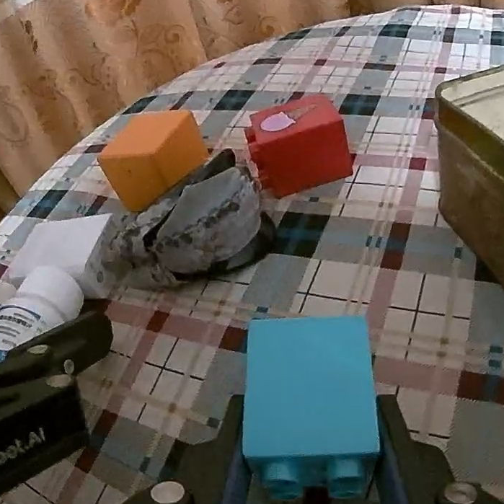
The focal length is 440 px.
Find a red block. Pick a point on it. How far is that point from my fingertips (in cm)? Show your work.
Where the fingertips would meet: pixel (313, 416), depth ≈ 12.9 cm
Red block: pixel (298, 143), depth ≈ 18.4 cm
Forward = object depth - fingertip depth = 18.4 - 12.9 = 5.5 cm
Right of the fingertips ≈ -0.6 cm
Down from the fingertips ≈ -10.1 cm
Total distance = √(forward² + right² + down²) = √(5.5² + (-0.6)² + (-10.1)²) = 11.5 cm
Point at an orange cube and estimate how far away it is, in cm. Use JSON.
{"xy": [153, 150], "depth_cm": 18.6}
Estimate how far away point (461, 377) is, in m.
0.131
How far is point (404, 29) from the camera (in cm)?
28.7
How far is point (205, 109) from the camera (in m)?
0.265
